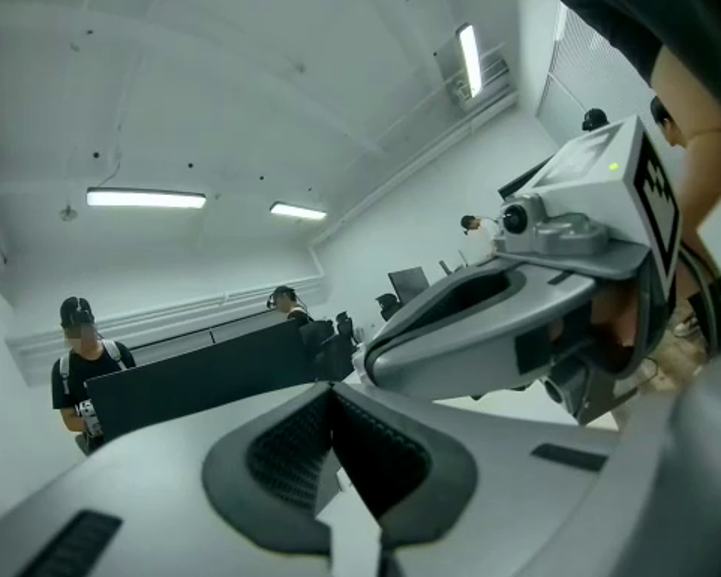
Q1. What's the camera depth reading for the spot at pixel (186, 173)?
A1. about 7.1 ft

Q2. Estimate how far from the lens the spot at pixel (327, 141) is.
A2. about 10.0 ft

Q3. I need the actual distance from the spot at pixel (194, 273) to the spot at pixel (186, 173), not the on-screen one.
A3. about 5.2 ft

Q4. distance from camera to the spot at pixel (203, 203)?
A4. about 7.0 ft

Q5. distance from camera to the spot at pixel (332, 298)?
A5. about 15.6 ft

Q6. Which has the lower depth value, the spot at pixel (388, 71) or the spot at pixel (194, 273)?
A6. the spot at pixel (388, 71)

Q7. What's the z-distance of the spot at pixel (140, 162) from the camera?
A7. about 5.3 ft

